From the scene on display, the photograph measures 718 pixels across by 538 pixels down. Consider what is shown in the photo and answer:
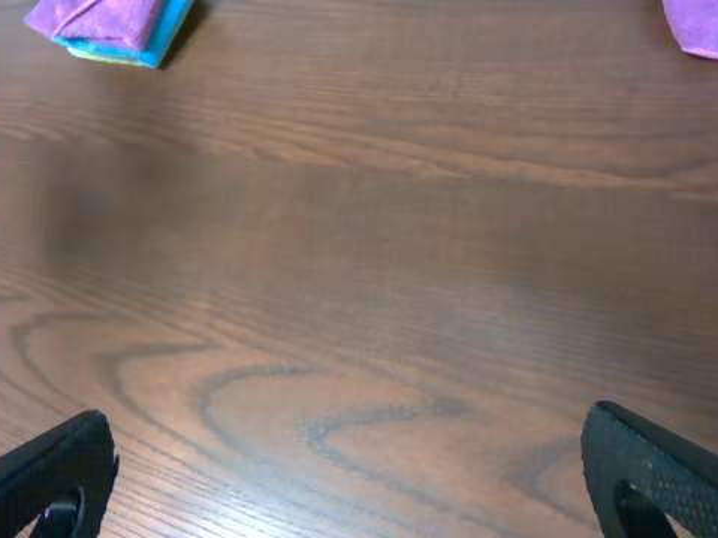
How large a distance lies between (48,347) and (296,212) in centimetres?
25.6

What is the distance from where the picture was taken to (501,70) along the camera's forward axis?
43.7 cm

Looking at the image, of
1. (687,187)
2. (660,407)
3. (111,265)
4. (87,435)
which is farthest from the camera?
(111,265)

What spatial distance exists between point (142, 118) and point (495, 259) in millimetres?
405

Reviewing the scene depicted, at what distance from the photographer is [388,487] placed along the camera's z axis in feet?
1.041

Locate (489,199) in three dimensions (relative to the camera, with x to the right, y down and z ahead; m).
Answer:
(0.103, -0.055, 0.387)

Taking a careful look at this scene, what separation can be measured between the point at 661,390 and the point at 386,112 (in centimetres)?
30.6

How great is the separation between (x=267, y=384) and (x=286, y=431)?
38 mm

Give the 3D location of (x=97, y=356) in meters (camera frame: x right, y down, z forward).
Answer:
(-0.226, 0.076, 0.408)

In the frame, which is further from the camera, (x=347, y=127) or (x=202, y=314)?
(x=347, y=127)

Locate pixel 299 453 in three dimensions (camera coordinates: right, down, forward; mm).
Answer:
(-42, 129, 338)

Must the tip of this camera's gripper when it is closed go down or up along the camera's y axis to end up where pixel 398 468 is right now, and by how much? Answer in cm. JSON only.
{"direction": "down", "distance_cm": 9.7}

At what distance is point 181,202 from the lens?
0.458 m

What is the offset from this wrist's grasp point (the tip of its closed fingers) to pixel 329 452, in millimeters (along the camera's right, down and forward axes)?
(-16, 92, 239)

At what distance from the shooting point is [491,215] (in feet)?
1.249

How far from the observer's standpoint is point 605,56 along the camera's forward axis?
1.373 feet

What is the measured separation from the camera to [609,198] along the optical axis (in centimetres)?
36.5

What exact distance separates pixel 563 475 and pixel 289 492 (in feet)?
0.577

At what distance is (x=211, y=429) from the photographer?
35.9cm

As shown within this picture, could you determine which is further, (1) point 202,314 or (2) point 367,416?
(1) point 202,314

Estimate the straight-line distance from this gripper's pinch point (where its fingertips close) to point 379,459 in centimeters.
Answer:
24.9

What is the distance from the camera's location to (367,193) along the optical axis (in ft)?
1.362

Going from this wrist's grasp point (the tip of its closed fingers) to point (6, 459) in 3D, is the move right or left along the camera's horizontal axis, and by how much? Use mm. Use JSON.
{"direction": "left", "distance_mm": 47}

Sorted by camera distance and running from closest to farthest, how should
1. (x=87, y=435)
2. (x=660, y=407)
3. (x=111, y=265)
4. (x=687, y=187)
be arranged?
(x=87, y=435) → (x=660, y=407) → (x=687, y=187) → (x=111, y=265)

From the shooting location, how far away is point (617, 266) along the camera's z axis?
1.128 feet

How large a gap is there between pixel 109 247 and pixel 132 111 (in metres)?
0.175

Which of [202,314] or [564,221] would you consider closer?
[564,221]
